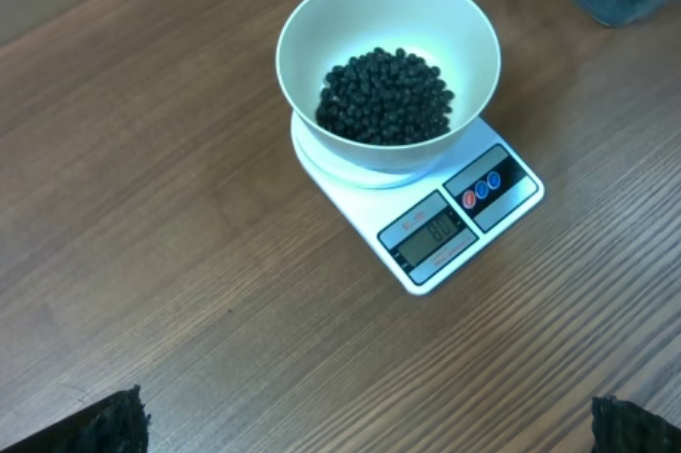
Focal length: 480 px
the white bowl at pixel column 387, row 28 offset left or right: Right: 6 millimetres
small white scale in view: 1
